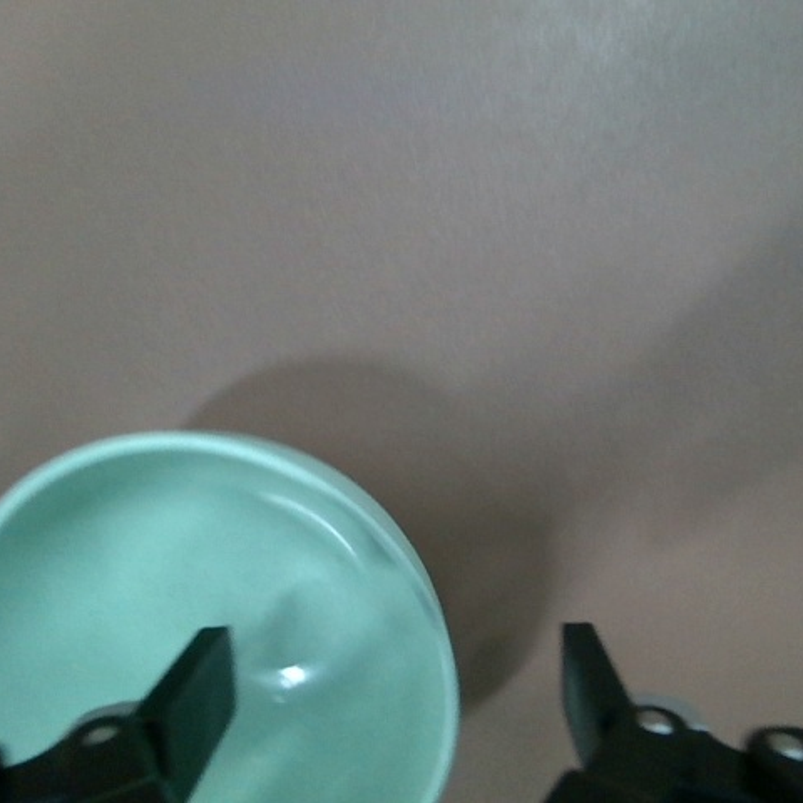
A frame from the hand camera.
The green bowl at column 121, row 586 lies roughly 85 mm from the fingertips.
